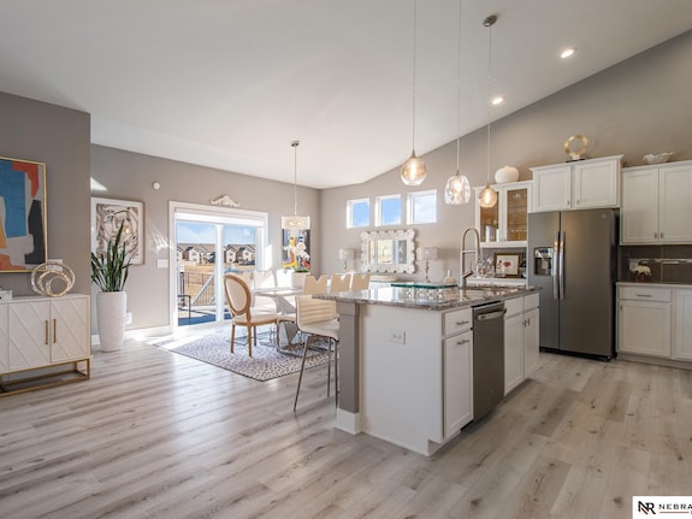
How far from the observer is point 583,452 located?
7.82ft

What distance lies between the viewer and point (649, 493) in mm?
1971

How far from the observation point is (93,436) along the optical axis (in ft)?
8.26

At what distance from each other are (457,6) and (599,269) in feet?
10.6

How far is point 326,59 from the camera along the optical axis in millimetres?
3816

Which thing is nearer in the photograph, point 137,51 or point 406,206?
point 137,51

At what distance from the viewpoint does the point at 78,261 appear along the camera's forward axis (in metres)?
4.03

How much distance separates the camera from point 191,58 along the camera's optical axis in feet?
11.2

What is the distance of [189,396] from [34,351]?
1557mm

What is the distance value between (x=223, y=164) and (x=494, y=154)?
4413 mm

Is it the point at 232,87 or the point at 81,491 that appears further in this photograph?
the point at 232,87

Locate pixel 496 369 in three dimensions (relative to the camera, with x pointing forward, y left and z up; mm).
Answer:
(2861, -1125, -822)

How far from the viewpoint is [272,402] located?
3.12 meters

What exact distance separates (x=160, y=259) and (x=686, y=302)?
6763mm

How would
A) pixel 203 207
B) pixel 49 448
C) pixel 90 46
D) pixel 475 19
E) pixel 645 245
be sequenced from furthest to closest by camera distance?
1. pixel 203 207
2. pixel 645 245
3. pixel 475 19
4. pixel 90 46
5. pixel 49 448

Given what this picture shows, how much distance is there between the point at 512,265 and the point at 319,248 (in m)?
4.18

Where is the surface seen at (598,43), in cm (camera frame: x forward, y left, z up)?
(445, -292, 249)

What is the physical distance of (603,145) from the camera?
5.02 metres

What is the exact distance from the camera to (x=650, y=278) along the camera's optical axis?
472 cm

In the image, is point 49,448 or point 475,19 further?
point 475,19

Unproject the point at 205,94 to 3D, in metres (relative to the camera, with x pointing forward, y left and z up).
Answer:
(4.03, 1.53, 1.78)

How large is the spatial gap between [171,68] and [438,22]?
2.58 meters

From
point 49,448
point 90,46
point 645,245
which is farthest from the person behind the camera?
point 645,245
